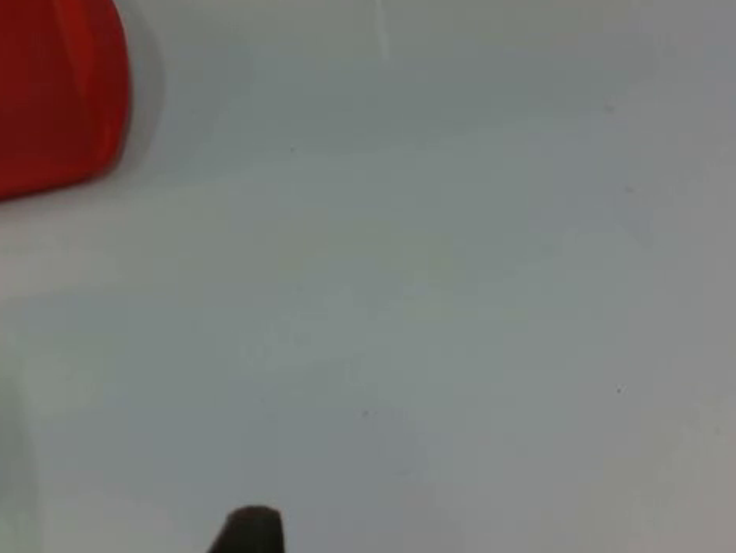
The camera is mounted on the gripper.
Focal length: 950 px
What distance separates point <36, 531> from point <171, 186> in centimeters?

22.8 centimetres

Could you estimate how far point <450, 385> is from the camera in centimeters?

47.8 centimetres

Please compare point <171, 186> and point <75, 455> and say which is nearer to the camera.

point <75, 455>

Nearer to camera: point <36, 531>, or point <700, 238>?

point <36, 531>

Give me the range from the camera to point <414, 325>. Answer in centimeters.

50.3 centimetres

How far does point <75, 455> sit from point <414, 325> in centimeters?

18.3 centimetres

